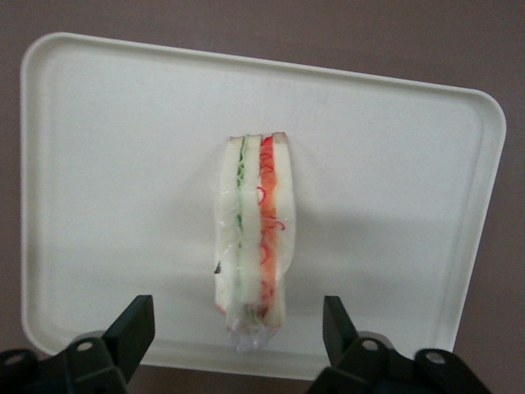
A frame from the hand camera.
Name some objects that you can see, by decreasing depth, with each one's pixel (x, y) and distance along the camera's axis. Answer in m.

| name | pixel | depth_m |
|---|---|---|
| white plastic tray | [123, 143] | 0.255 |
| wrapped sandwich | [255, 217] | 0.206 |

